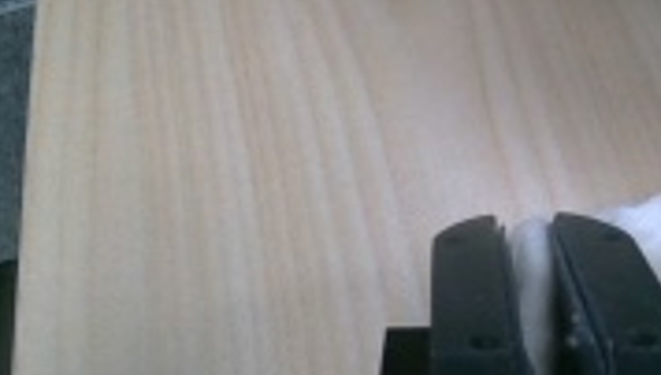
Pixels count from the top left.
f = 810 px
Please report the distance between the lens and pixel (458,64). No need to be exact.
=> 14 cm
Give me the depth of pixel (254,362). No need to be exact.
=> 12 cm
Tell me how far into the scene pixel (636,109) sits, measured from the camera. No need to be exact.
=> 13 cm
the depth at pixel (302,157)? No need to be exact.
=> 14 cm
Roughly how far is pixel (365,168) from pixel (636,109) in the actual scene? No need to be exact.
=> 5 cm
